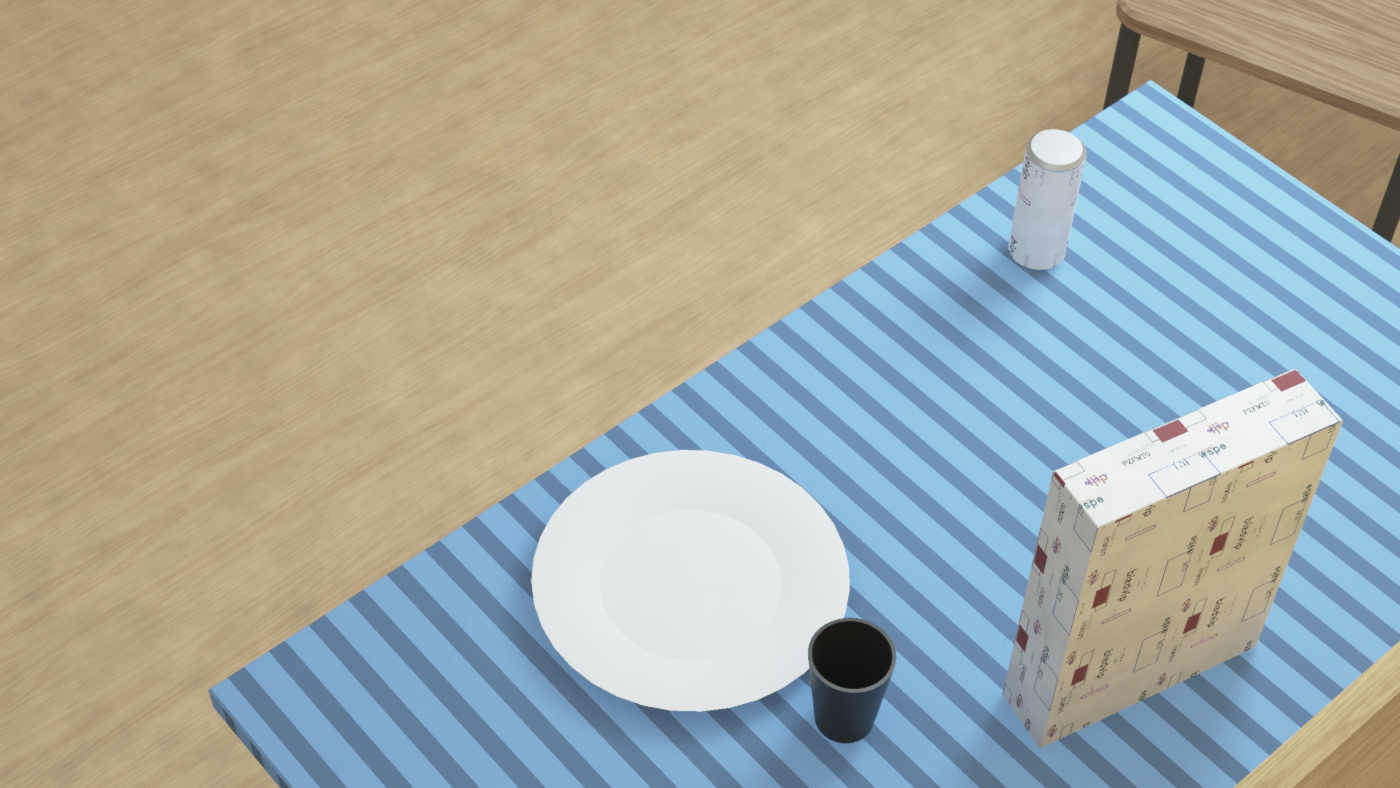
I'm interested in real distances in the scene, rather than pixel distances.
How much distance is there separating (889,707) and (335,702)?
431mm

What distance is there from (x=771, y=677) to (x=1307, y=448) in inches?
17.56

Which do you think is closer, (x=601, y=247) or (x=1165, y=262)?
(x=1165, y=262)

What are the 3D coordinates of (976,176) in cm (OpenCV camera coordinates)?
(40.9, -32.2, 313.8)

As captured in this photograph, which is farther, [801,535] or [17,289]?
[17,289]

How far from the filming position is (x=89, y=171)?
10.240 ft

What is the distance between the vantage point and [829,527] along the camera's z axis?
1743 mm

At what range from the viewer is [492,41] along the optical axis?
3.32 m

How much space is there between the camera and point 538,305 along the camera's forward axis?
2961mm

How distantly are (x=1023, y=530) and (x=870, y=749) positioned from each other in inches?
9.88

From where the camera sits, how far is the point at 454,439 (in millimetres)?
2805

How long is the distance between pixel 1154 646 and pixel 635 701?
396 millimetres

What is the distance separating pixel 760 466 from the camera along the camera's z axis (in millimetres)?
1782

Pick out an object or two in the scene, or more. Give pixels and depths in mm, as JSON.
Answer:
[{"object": "plate", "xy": [689, 580], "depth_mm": 1721}, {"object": "cup", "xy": [849, 666], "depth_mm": 1632}]

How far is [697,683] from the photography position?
1649 mm

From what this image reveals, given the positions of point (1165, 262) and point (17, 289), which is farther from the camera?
point (17, 289)

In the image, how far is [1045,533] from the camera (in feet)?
4.87

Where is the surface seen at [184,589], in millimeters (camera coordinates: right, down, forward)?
(-643, 244, 2646)
